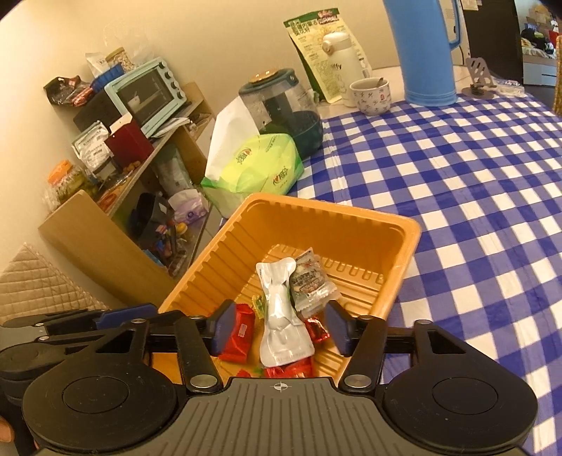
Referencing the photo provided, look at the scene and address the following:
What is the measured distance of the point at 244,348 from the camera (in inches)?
9.89

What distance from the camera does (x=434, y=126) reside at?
0.389 m

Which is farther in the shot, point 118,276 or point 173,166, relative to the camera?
point 173,166

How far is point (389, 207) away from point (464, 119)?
298mm

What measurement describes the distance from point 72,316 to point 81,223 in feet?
2.018

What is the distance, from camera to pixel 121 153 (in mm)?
741

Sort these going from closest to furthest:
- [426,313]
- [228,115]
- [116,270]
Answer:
[426,313] → [228,115] → [116,270]

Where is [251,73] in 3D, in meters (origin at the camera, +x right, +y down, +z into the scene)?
(-0.134, -0.810, 1.064)

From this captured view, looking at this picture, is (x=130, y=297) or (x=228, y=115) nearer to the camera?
(x=228, y=115)

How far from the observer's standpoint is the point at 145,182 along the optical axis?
1.142m

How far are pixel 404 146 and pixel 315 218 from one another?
0.239 metres

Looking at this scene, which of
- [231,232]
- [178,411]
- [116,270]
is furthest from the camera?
[116,270]

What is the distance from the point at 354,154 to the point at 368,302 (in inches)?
10.45

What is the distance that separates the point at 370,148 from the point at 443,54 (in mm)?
293

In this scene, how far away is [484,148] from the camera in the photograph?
1.026 ft

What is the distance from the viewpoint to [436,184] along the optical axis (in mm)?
310

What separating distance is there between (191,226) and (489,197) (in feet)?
3.216

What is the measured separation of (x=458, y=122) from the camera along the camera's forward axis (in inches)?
14.77

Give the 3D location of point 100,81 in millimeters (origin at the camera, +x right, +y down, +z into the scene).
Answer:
(-685, -618, 689)

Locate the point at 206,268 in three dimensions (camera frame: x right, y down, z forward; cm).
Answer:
(-8.4, 3.0, 29.3)

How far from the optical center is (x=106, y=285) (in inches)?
34.00

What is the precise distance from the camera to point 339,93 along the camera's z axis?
594mm

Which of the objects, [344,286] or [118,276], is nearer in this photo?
[344,286]
